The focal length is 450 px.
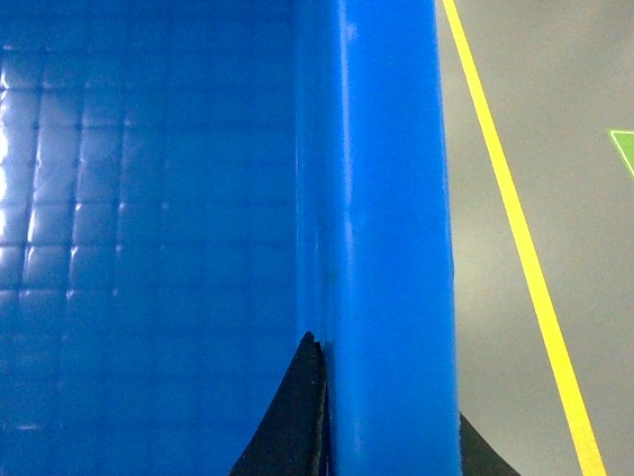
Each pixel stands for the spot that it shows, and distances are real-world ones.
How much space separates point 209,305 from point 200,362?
0.088ft

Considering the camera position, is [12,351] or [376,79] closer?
[376,79]

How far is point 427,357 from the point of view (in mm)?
62

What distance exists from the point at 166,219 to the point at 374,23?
0.560ft

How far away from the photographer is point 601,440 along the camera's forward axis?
3.639 ft

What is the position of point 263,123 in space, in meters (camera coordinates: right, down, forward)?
(-0.028, -0.059, 0.232)

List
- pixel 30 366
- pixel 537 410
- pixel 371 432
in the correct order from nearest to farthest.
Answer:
pixel 371 432 → pixel 30 366 → pixel 537 410

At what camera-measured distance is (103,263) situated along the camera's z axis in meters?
0.215

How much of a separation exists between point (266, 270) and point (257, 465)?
16.2cm

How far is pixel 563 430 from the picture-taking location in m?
1.112

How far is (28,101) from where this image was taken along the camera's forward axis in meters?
0.233

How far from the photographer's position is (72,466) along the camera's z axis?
0.652ft

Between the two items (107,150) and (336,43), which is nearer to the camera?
(336,43)

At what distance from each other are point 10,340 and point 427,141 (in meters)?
0.224

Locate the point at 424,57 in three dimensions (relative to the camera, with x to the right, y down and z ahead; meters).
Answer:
(0.016, -0.027, 0.068)

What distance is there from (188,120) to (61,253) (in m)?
0.090

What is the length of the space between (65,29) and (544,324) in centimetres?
129.4

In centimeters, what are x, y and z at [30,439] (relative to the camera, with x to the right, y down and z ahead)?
(-12.9, 9.1, 20.0)

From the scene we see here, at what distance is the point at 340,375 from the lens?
6.6 centimetres

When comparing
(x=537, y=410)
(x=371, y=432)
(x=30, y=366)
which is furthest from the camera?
(x=537, y=410)

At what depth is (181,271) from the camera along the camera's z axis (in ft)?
0.703

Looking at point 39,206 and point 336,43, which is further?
point 39,206

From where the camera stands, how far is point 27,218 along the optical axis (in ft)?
0.722
